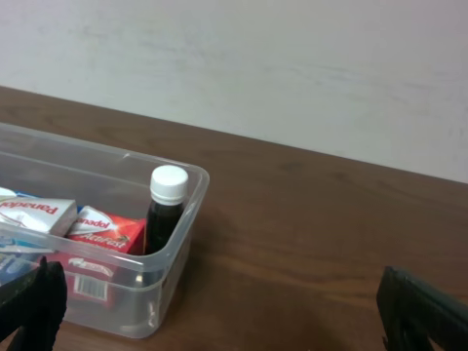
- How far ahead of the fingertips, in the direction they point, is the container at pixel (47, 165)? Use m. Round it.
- 0.24 metres.
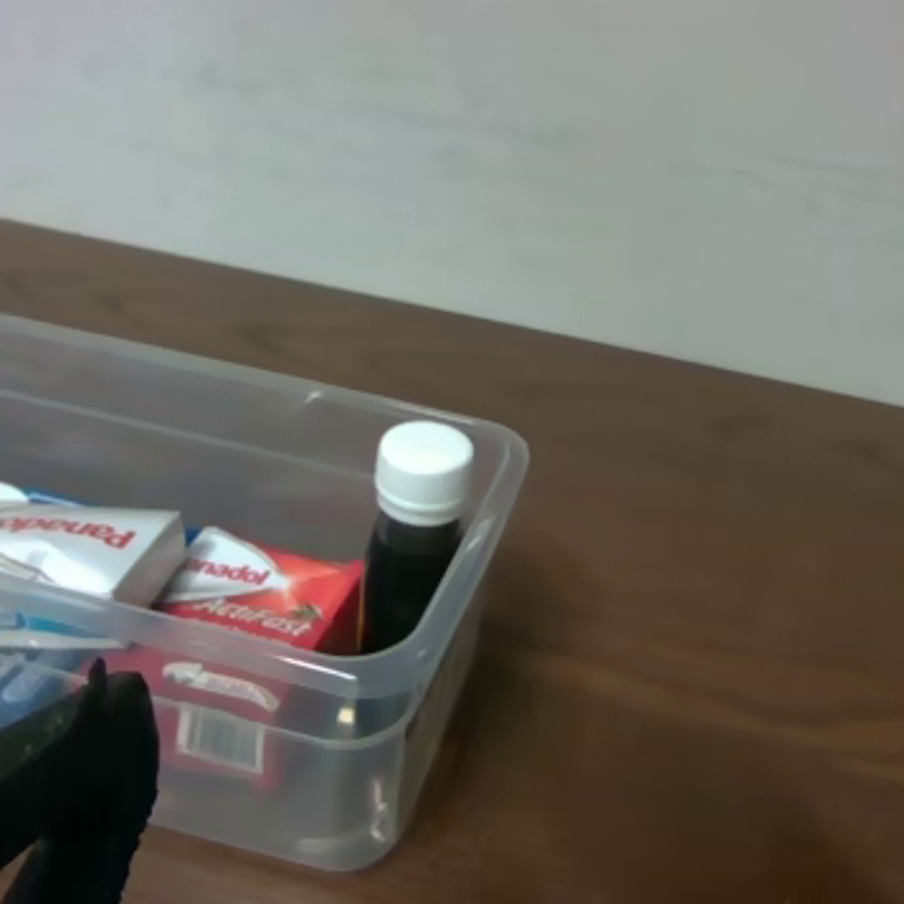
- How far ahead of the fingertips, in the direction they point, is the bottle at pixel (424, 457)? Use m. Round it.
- 0.15 metres.
